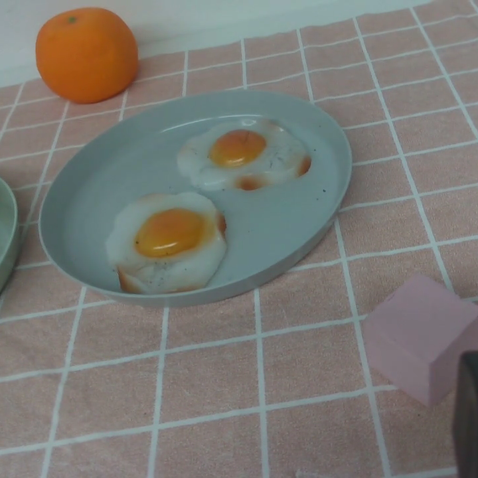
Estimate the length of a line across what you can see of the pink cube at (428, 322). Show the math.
Real size ≈ 4.5 cm
Edges: (391, 381), (449, 291)
Size in pixels = √((449 − 391)² + (381 − 291)²) = 107 px
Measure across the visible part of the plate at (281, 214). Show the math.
Real size ≈ 18.3 cm
Edges: (42, 244), (351, 156)
Size in pixels = √((351 − 42)² + (244 − 156)²) = 321 px
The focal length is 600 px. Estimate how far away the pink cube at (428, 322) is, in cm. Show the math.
Distance from the camera = focal length × real size / size in pixels = 600 × 4.5 / 107 = 25.2 cm
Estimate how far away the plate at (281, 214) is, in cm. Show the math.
Distance from the camera = focal length × real size / size in pixels = 600 × 18.3 / 321 = 34.2 cm
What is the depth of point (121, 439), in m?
0.26
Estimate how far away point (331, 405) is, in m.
0.26
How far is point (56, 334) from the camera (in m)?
0.31
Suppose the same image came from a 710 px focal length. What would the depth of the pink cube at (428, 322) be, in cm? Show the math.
Distance from the camera = focal length × real size / size in pixels = 710 × 4.5 / 107 = 29.9 cm
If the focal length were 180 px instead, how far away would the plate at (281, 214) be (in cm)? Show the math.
Distance from the camera = focal length × real size / size in pixels = 180 × 18.3 / 321 = 10.3 cm
